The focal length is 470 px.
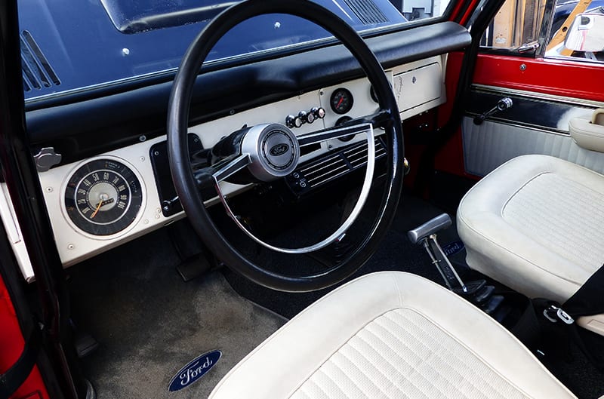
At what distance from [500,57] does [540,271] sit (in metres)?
0.97

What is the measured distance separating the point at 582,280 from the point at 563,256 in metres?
0.11

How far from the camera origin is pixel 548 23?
1637 mm

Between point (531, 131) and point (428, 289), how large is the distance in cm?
99

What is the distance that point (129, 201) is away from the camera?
1045 mm

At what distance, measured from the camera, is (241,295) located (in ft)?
5.56

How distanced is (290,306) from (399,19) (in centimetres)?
115

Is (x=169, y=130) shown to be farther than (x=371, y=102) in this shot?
No

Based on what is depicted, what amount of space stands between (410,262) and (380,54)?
2.74 feet

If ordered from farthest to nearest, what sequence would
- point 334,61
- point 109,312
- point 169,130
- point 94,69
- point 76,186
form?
point 109,312, point 334,61, point 94,69, point 76,186, point 169,130

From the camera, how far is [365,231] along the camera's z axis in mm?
2002

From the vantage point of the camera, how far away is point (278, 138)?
953 mm

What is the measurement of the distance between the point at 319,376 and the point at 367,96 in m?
0.93

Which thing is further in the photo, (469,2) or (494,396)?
(469,2)

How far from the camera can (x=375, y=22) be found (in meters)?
1.71

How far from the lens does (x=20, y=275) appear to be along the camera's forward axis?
946 millimetres

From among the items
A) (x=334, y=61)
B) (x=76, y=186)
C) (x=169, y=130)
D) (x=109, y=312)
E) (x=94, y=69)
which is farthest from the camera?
(x=109, y=312)

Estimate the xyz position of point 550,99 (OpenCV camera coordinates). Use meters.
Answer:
(0.86, -0.35, 1.63)

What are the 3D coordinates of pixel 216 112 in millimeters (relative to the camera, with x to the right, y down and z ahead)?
(-204, -206, 1120)

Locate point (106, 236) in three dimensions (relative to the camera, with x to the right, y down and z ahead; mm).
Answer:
(-424, 80, 1024)

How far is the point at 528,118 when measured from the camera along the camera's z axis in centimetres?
171

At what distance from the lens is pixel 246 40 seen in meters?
1.40

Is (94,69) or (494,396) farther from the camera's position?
(94,69)
